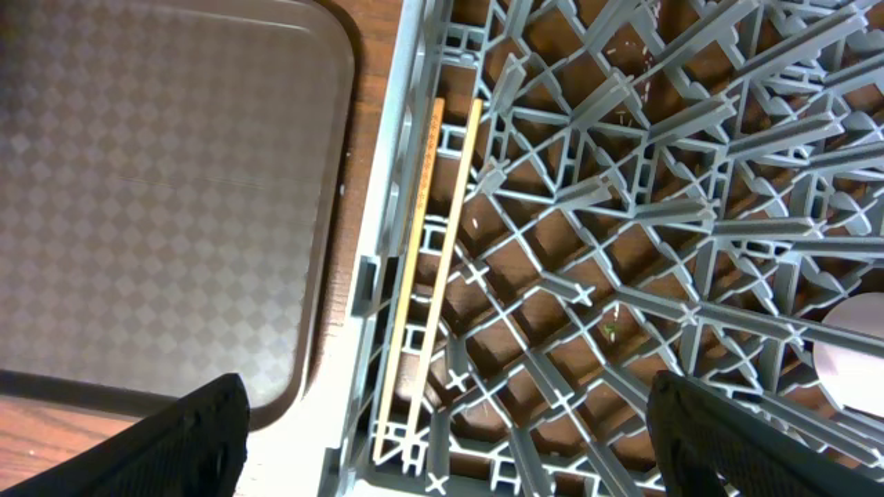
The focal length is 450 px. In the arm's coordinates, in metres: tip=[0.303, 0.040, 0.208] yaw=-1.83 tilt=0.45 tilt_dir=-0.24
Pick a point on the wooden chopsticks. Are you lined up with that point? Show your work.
Wooden chopsticks: at (444, 262)
Where the gripper would land: (442, 307)
Offset right in the image ≈ 0.002 m
Offset up in the image ≈ 0.028 m
Image right, in the arm's axes = (cos(yaw), sin(yaw)) = (cos(-1.83), sin(-1.83)) = (-0.256, -0.967)
Image up, in the arm's axes = (-sin(yaw), cos(yaw)) = (0.967, -0.256)
Move = offset right × image right + offset up × image up = 0.002 × (-0.256, -0.967) + 0.028 × (0.967, -0.256) = (0.027, -0.009) m
Target = tip + move = (0.303, 0.040) + (0.027, -0.009) = (0.330, 0.031) m
Length of the move = √(0.027² + (-0.009)²) = 0.028 m
Lined up (within 0.02 m)? 0.028 ≥ 0.02, so no
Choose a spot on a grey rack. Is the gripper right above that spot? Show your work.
Grey rack: at (649, 207)
Where the gripper would land: (442, 307)
Offset right in the image ≈ 0.127 m
Offset up in the image ≈ 0.064 m
Image right, in the arm's axes = (cos(yaw), sin(yaw)) = (cos(-1.83), sin(-1.83)) = (-0.256, -0.967)
Image up, in the arm's axes = (-sin(yaw), cos(yaw)) = (0.967, -0.256)
Move = offset right × image right + offset up × image up = 0.127 × (-0.256, -0.967) + 0.064 × (0.967, -0.256) = (0.029, -0.139) m
Target = tip + move = (0.303, 0.040) + (0.029, -0.139) = (0.332, -0.099) m
Length of the move = √(0.029² + (-0.139)²) = 0.142 m
Lined up (within 0.02 m)? 0.142 ≥ 0.02, so no
